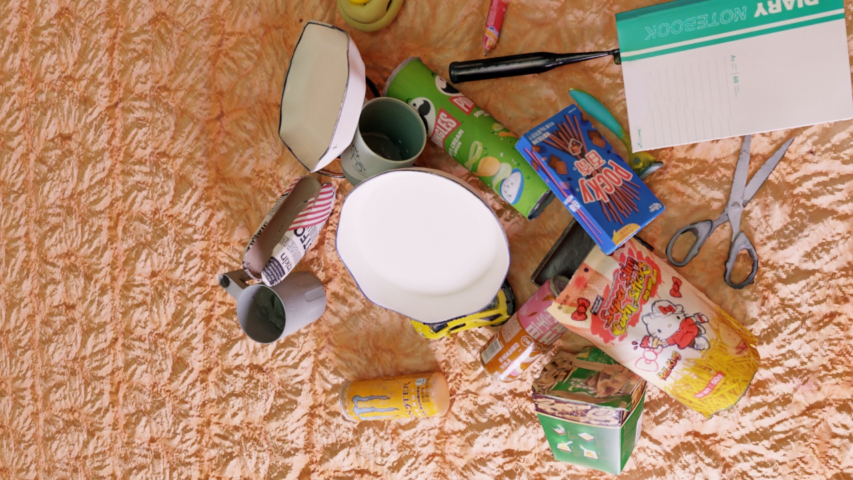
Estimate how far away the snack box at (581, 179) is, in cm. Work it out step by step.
Edges: (544, 121), (637, 232)
Physical size: about 15.9 cm
Apparent size = sqrt((637 - 544)^2 + (232 - 121)^2) = 145 px
Focal length: about 610 px
Distance = focal length * physical size / apparent size = 610 * 15.9 / 145 = 66.9 cm
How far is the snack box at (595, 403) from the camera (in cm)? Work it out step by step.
Edges: (591, 347), (592, 468)
Physical size: about 14.0 cm
Apparent size = sqrt((592 - 591)^2 + (468 - 347)^2) = 121 px
Distance = focal length * physical size / apparent size = 610 * 14.0 / 121 = 70.6 cm
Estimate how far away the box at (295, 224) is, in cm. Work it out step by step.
Edges: (328, 182), (257, 280)
Physical size: about 16.3 cm
Apparent size = sqrt((328 - 257)^2 + (280 - 182)^2) = 121 px
Distance = focal length * physical size / apparent size = 610 * 16.3 / 121 = 82.2 cm
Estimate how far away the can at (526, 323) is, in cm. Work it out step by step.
Edges: (569, 279), (483, 366)
Physical size: about 14.7 cm
Apparent size = sqrt((569 - 483)^2 + (366 - 279)^2) = 122 px
Distance = focal length * physical size / apparent size = 610 * 14.7 / 122 = 73.5 cm
